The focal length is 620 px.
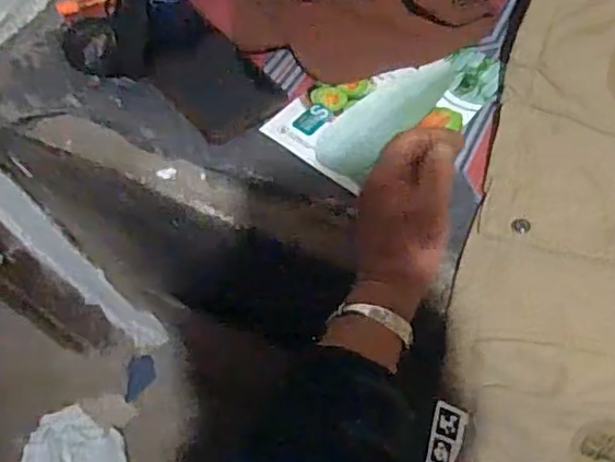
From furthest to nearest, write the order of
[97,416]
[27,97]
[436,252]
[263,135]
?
[97,416] → [27,97] → [263,135] → [436,252]

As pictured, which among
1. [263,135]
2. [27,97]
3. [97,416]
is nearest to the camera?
[263,135]

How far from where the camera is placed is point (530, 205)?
454 millimetres

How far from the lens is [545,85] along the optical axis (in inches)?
19.56

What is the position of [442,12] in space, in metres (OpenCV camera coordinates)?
(0.117, -0.189, 0.513)

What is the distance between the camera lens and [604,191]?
45.9 cm

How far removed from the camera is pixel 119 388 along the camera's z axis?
3.572 feet

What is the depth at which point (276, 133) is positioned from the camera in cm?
51.6

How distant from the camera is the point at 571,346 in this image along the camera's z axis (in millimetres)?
401

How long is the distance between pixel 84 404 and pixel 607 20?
91.3cm

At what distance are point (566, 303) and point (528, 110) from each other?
0.558ft

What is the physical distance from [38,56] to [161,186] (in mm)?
192

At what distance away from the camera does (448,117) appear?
0.52 m

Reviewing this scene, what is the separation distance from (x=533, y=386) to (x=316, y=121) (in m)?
0.27

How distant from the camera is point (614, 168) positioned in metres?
0.47

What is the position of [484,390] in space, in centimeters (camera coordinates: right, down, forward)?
(12.4, 11.0, 42.2)

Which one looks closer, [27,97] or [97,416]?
[27,97]

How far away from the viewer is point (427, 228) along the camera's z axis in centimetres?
38.8

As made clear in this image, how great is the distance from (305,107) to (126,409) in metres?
0.68

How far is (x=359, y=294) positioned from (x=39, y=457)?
2.603ft

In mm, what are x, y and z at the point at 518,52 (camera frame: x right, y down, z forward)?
(182, -154, 505)

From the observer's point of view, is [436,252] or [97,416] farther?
[97,416]
